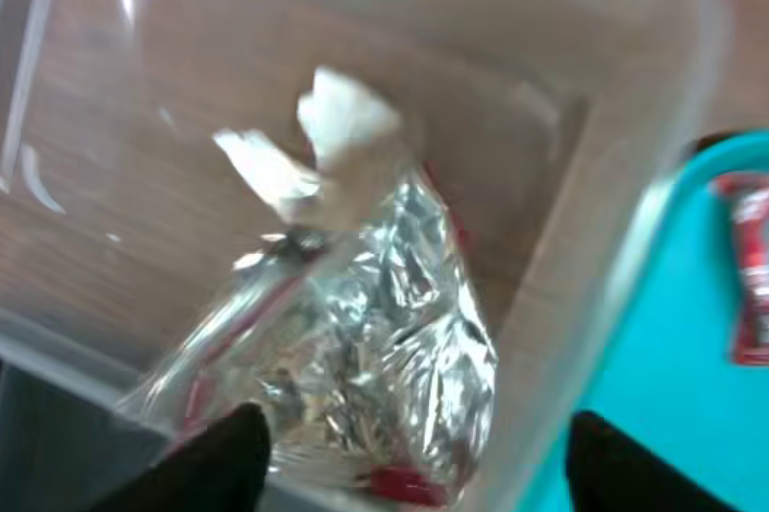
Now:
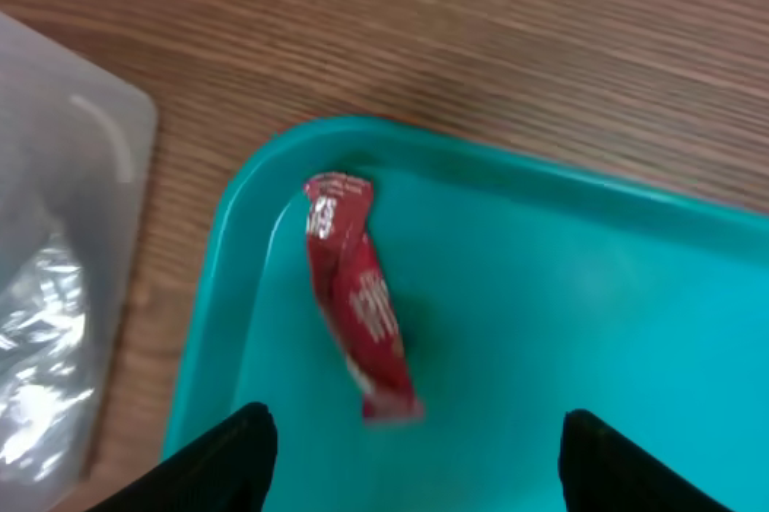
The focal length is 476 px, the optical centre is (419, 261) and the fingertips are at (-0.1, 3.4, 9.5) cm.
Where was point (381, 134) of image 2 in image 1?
out of view
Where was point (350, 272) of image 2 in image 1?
[763, 247]
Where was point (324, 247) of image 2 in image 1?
[744, 229]
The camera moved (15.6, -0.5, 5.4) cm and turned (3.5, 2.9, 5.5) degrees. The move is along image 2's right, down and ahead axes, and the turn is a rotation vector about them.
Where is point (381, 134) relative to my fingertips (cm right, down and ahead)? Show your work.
Same point in image 1: out of view, so can't triangulate
Estimated depth: about 15.3 cm
Right of the camera = (x - centre x) * depth / focal length = (381 - 419) * 15.3 / 476 = -1.2 cm
Down from the camera = (y - centre y) * depth / focal length = (134 - 261) * 15.3 / 476 = -4.1 cm
Offset = (right, down, depth) - fingertips = (-1.2, -4.1, 15.3) - (-0.1, 3.4, 9.5) = (-1.1, -7.5, 5.8) cm
Between the fingers? no
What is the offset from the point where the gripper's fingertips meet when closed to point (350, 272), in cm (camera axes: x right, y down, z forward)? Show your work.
Same point in image 1: (763, 247)
Lens distortion: small
Corrected for the turn = (763, 247) rotated by (-3.5, -2.9, -5.5) degrees = (726, 245)
Disparity in x = 726 - 350 = 376 px
Pixels from centre = 726 - 419 = 307 px
Depth = (focal length * move right - pixels from centre * move ahead) / disparity = (476 * 15.6 - 307 * 5.4) / 376 = (7425.6 - 1657.8) / 376 = 5767.8 / 376 = 15.3 cm
Right of the camera = (x - centre x) * depth / focal length = (350 - 419) * 15.3 / 476 = -2.2 cm
Down from the camera = (y - centre y) * depth / focal length = (272 - 261) * 15.3 / 476 = 0.4 cm
Offset = (right, down, depth) - fingertips = (-2.2, 0.4, 15.3) - (-0.1, 3.4, 9.5) = (-2.1, -3.0, 5.8) cm
Between the fingers? no
